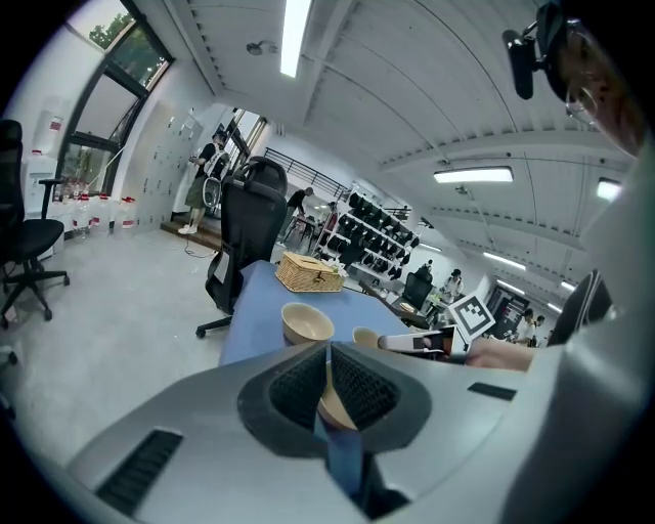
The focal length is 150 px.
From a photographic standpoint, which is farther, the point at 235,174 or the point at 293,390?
the point at 235,174

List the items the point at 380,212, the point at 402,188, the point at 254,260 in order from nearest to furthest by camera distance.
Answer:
1. the point at 254,260
2. the point at 380,212
3. the point at 402,188

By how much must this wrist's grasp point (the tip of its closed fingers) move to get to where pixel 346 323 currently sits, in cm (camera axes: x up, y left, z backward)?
(-13.9, -5.6, -36.5)

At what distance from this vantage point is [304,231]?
192.06 inches

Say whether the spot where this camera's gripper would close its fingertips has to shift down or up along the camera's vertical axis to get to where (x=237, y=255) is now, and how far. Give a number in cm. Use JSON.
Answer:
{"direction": "up", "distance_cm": 10.3}

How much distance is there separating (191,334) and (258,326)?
40.23 inches

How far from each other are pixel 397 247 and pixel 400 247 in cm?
7.5

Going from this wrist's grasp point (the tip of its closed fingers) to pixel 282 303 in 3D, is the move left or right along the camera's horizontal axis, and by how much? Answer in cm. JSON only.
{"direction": "left", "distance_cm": 13.2}

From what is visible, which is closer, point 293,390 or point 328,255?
point 293,390

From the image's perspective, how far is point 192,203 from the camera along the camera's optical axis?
6.686 feet

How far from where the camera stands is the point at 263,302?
386 mm

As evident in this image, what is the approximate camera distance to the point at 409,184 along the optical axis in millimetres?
3043

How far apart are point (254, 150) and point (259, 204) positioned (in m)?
6.642

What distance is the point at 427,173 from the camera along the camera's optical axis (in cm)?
235.1

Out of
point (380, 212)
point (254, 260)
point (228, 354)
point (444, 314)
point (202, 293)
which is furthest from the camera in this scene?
point (380, 212)

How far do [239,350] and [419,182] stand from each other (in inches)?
150.40

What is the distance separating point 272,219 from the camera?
0.595 metres

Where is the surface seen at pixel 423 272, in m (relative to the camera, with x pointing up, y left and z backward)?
(-0.141, -1.581, -2.278)

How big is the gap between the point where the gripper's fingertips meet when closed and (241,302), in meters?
0.318

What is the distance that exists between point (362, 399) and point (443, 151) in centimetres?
277.6

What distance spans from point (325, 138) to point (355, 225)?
1975 mm

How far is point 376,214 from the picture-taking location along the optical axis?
9.172ft

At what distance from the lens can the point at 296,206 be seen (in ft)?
12.533

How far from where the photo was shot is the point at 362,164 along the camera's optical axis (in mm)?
3003

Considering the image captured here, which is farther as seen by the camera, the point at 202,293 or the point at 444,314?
the point at 202,293

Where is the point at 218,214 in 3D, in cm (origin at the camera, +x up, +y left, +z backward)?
(120.4, 260.3, -318.9)

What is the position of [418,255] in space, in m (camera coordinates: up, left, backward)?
(0.294, -3.056, -4.698)
